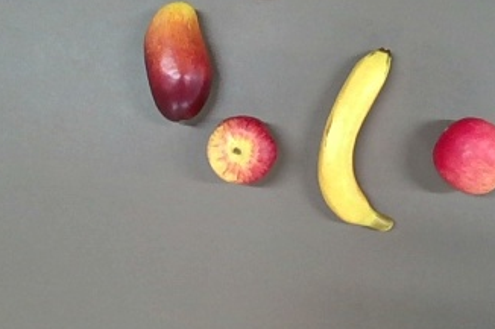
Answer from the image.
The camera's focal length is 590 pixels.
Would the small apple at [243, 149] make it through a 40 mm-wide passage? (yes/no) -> No
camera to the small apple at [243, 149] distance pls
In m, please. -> Roughly 0.589 m
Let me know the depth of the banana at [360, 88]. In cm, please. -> Roughly 59.9 cm
